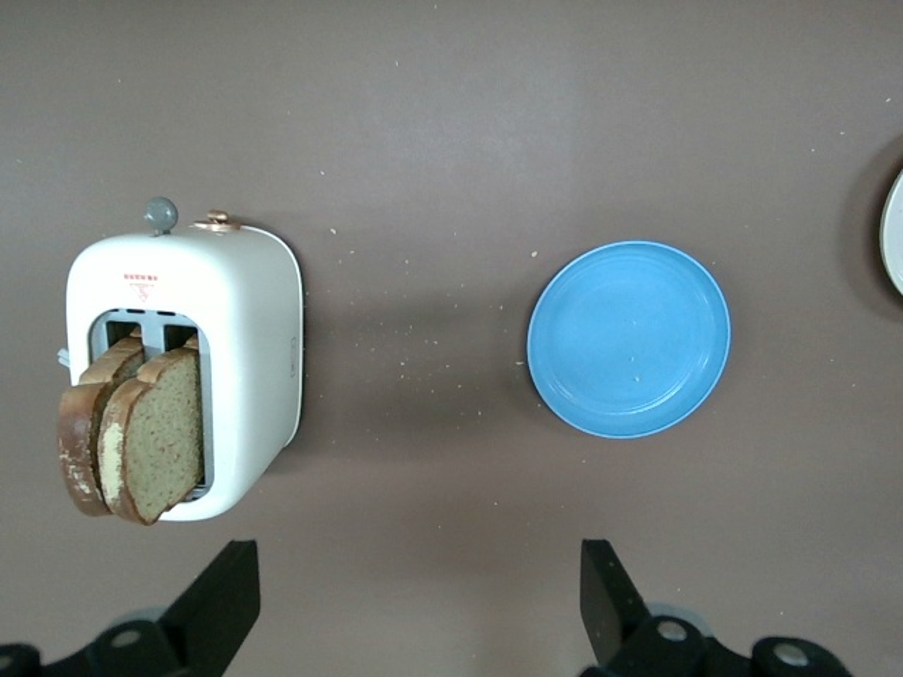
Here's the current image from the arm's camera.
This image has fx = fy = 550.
To slip past the bread slice located at x=82, y=402 without contact, should the gripper travel along the right or left part of the frame? -> right
Suppose a fan blew on the blue plate located at x=628, y=337 from the side that faces away from the centre of the picture. Which way would it get pushed, right or left? -> left
What sign is the bread slice located at x=82, y=402's horizontal offset from centre if leftward counts as positive, positive or negative? -> positive
If the image is covered over from the bottom upward, is the toaster located at x=217, y=281 hidden before the bread slice located at x=82, y=402? -> no
